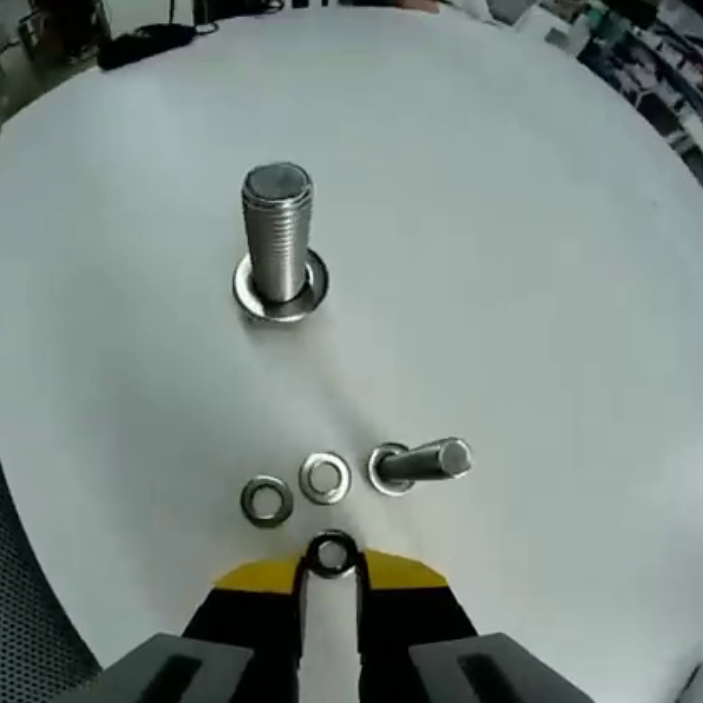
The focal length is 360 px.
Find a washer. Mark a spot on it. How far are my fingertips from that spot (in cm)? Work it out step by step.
Where the fingertips would meet: at (340, 544), depth ≈ 12.8 cm
Washer: at (323, 497), depth ≈ 13.1 cm
Forward = object depth - fingertip depth = 13.1 - 12.8 = 0.3 cm
Right of the fingertips ≈ -0.7 cm
Down from the fingertips ≈ -1.8 cm
Distance = sqrt(forward^2 + right^2 + down^2) = sqrt(0.3^2 + (-0.7)^2 + (-1.8)^2) = 2.0 cm
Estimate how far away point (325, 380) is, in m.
0.14
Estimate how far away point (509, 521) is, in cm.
13.3
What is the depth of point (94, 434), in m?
0.13
